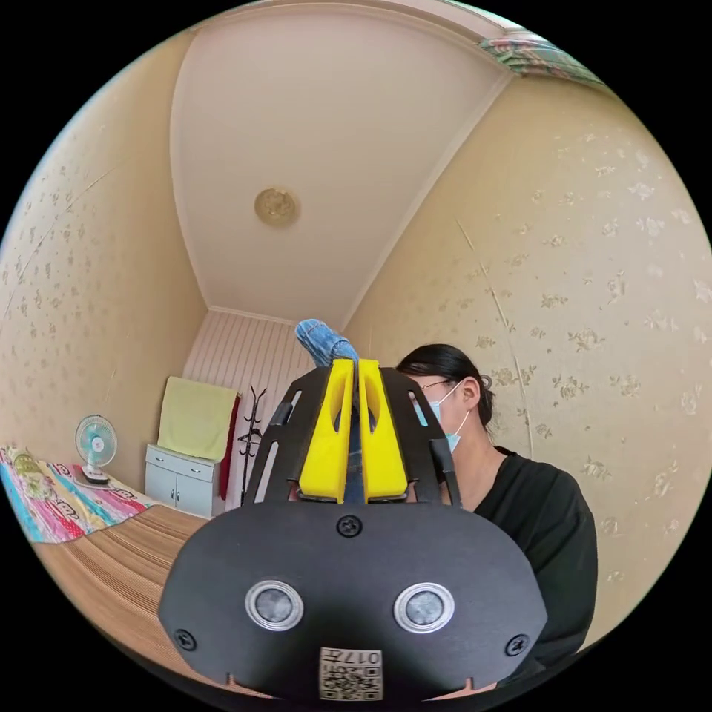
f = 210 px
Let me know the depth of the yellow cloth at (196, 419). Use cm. 224.9 centimetres.
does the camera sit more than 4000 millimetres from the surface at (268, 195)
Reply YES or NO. NO.
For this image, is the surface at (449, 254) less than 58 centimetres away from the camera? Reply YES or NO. NO.
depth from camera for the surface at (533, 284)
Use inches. 26.1 inches.
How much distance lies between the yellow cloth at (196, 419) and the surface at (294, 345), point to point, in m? 1.962 metres.
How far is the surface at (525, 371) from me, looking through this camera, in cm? 68.6 centimetres.
